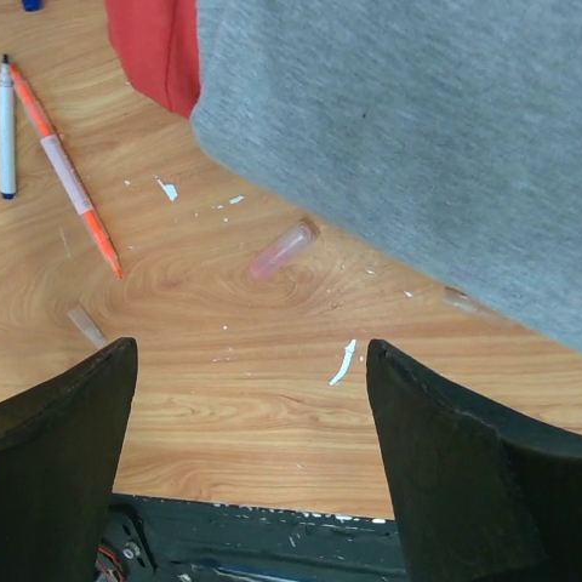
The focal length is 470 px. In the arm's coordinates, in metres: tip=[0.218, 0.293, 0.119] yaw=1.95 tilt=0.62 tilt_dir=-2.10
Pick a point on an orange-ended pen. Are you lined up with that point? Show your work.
Orange-ended pen: at (49, 140)
Where the gripper would land, going straight down: (328, 251)
Offset right in the image ~ -0.168 m
Offset up in the image ~ 0.051 m
Image right, in the arm's axes = (cos(yaw), sin(yaw)) = (cos(1.95), sin(1.95)) = (-0.370, 0.929)
Image up, in the arm's axes = (-sin(yaw), cos(yaw)) = (-0.929, -0.370)
Move = offset right * image right + offset up * image up = -0.168 * (-0.370, 0.929) + 0.051 * (-0.929, -0.370) = (0.015, -0.175) m
Goal = tip + move = (0.218, 0.293) + (0.015, -0.175) = (0.233, 0.118) m
Length of the move = sqrt(0.015**2 + (-0.175)**2) = 0.176 m
Lined up (within 0.02 m)? 0.176 >= 0.02, so no
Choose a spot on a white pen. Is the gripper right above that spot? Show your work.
White pen: at (6, 120)
Where the gripper would land, going straight down: (328, 251)
Offset right in the image ~ -0.202 m
Offset up in the image ~ 0.061 m
Image right, in the arm's axes = (cos(yaw), sin(yaw)) = (cos(1.95), sin(1.95)) = (-0.370, 0.929)
Image up, in the arm's axes = (-sin(yaw), cos(yaw)) = (-0.929, -0.370)
Move = offset right * image right + offset up * image up = -0.202 * (-0.370, 0.929) + 0.061 * (-0.929, -0.370) = (0.018, -0.210) m
Goal = tip + move = (0.218, 0.293) + (0.018, -0.210) = (0.236, 0.083) m
Length of the move = sqrt(0.018**2 + (-0.210)**2) = 0.211 m
Lined up (within 0.02 m)? 0.211 >= 0.02, so no
